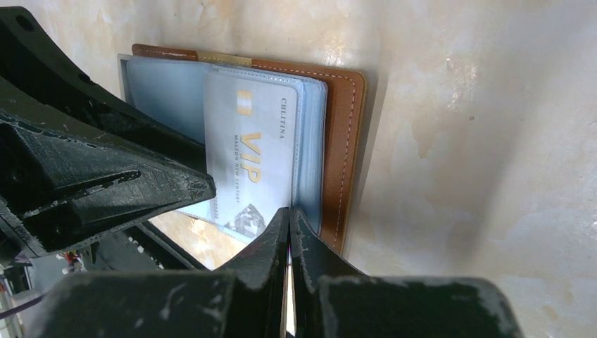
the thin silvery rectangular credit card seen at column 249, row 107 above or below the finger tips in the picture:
above
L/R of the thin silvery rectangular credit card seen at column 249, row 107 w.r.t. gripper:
left
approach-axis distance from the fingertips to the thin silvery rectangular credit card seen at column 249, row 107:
3.3 cm
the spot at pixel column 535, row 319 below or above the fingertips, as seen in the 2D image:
below
